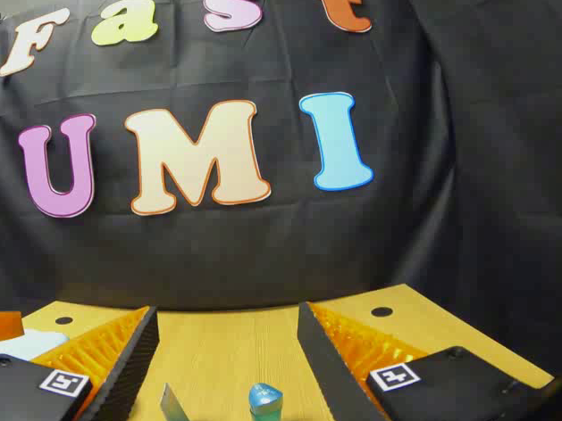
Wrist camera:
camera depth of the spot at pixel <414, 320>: 603 mm
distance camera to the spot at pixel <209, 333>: 617 mm
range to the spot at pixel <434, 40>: 835 mm
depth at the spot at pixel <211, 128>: 699 mm
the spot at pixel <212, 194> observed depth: 696 mm
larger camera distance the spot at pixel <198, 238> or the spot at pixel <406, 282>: the spot at pixel <406, 282>
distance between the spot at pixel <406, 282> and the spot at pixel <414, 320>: 255 mm
